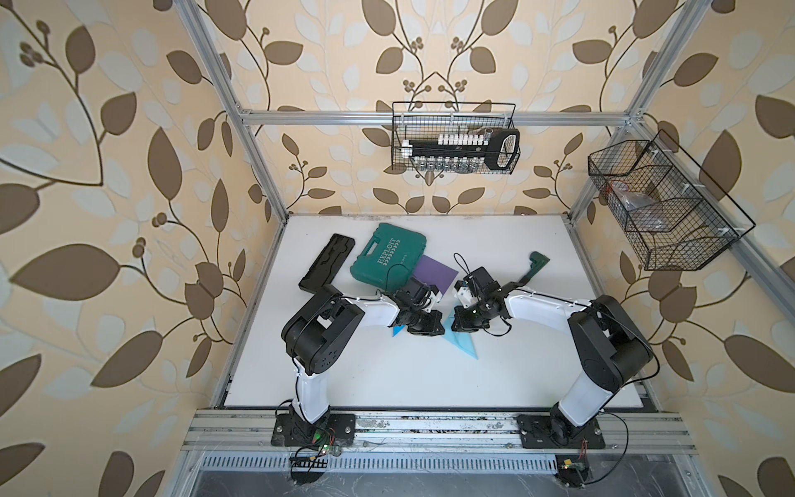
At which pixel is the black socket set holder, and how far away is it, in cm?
(496, 148), 85.6 cm
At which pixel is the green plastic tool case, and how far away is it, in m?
(390, 259), 1.036 m
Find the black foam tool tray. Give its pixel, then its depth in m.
(321, 274), 1.036 m
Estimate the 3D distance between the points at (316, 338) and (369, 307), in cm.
12.1
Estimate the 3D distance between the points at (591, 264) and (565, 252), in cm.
11.6
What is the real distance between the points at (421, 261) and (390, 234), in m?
0.15
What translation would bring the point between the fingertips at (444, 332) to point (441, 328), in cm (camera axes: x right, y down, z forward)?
-1.0, -1.8, -1.5
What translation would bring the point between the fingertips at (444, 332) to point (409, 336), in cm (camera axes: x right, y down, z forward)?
-10.4, 0.1, -3.5
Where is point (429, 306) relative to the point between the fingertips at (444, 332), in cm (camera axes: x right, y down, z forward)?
-4.7, -8.8, -5.0
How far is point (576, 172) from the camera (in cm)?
110.2
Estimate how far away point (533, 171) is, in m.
1.10
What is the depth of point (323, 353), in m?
0.49
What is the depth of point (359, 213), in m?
1.26
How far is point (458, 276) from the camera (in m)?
1.05
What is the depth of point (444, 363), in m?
0.90
